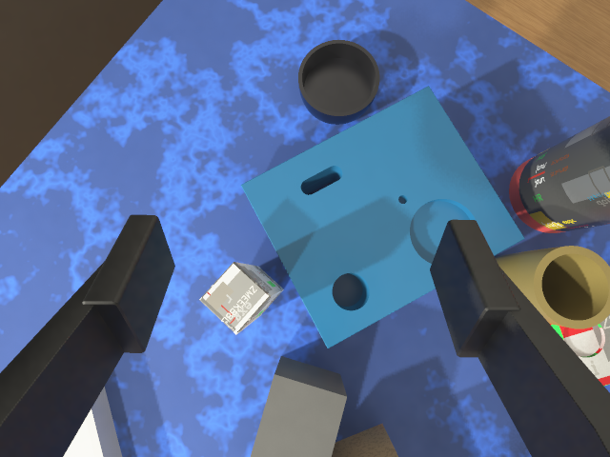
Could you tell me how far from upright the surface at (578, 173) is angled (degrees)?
0
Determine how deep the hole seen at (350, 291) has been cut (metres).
0.034
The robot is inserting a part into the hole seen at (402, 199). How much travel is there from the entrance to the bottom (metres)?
0.007
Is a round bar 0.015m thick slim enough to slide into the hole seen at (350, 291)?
yep
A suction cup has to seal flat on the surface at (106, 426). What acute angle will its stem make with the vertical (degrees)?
90
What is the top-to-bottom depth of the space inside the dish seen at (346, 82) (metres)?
0.019
